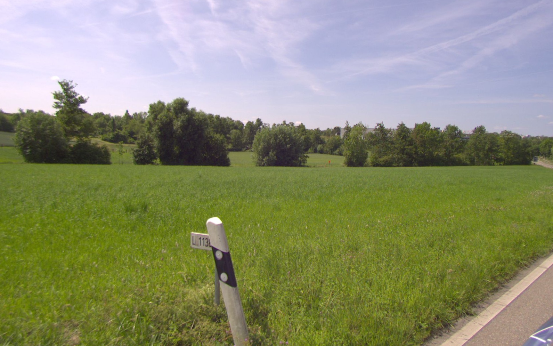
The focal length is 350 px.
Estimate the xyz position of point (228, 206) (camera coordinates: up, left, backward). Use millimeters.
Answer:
(-811, 1215, -8745)

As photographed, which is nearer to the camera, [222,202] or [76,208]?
[76,208]

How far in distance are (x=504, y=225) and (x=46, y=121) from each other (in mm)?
63981

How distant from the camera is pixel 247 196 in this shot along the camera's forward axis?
11674 millimetres

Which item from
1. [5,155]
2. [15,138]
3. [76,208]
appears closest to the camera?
[76,208]

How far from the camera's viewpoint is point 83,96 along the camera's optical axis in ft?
192

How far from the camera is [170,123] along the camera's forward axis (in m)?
68.3

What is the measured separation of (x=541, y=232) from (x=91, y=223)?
8899 mm

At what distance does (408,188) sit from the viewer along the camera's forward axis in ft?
51.0

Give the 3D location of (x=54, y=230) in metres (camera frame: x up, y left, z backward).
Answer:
(-0.96, 3.88, -5.90)

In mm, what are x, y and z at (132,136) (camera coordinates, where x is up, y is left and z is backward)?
(6807, 28002, -66207)

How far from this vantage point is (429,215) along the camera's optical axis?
946cm

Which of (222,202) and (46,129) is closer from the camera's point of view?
(222,202)

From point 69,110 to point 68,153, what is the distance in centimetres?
693

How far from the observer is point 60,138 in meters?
55.7

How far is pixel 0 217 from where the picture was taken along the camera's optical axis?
6342 millimetres

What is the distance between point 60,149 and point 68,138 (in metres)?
4.23

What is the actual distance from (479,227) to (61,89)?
67027mm

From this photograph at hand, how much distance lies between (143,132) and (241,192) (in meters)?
58.0

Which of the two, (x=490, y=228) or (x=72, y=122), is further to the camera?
(x=72, y=122)

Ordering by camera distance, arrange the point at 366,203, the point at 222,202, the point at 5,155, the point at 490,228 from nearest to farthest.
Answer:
the point at 490,228, the point at 222,202, the point at 366,203, the point at 5,155

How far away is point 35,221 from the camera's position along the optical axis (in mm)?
6203

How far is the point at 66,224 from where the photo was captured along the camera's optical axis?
611 centimetres
